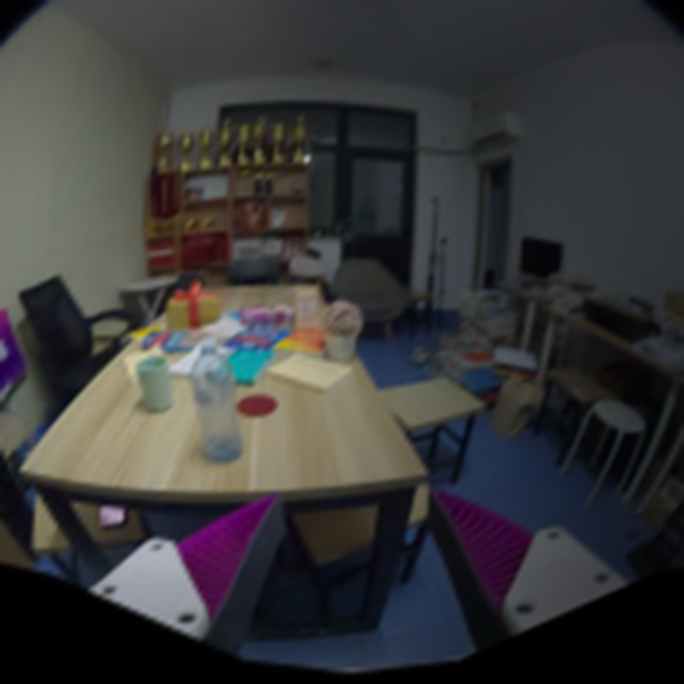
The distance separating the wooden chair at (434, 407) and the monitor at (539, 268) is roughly 80.1 inches.
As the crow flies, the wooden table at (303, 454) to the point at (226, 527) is 19.5 inches.
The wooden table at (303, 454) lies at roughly 23.0 inches from the camera.
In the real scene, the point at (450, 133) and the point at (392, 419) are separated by 160.3 inches, point to point.
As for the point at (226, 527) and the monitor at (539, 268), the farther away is the monitor at (539, 268).
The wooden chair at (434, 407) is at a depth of 52.2 inches.
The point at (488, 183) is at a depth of 142.4 inches.
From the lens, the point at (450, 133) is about 135.1 inches away.
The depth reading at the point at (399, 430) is 26.2 inches.
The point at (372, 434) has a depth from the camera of 25.5 inches.
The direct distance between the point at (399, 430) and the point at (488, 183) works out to 159.7 inches.
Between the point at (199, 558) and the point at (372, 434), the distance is 23.0 inches.
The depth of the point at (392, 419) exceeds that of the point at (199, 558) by 24.4 inches.
